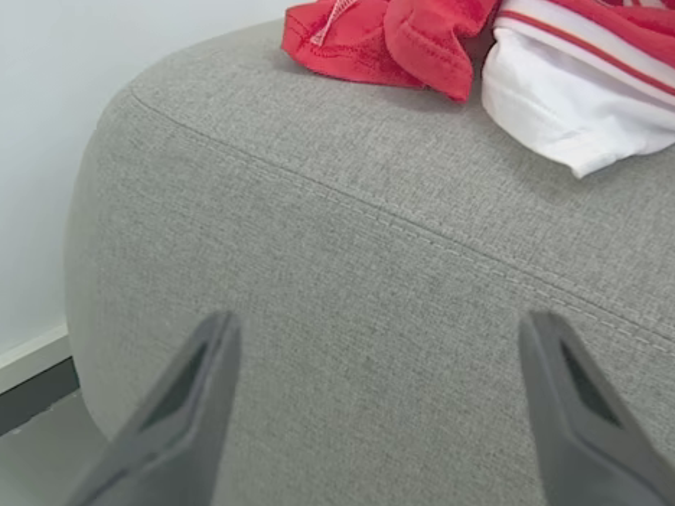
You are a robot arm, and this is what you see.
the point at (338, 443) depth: 307 mm
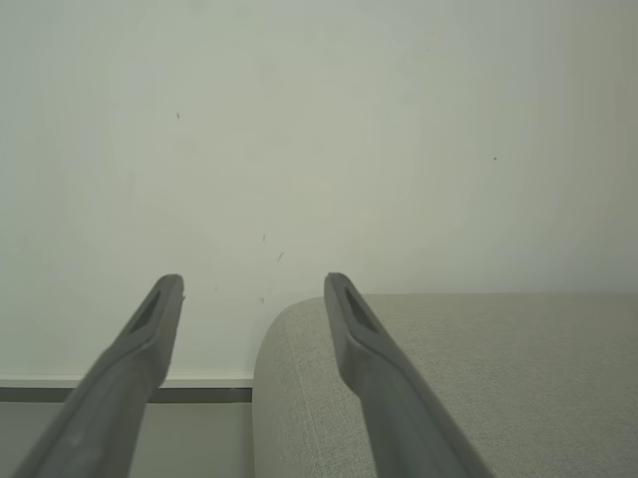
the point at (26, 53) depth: 504 mm
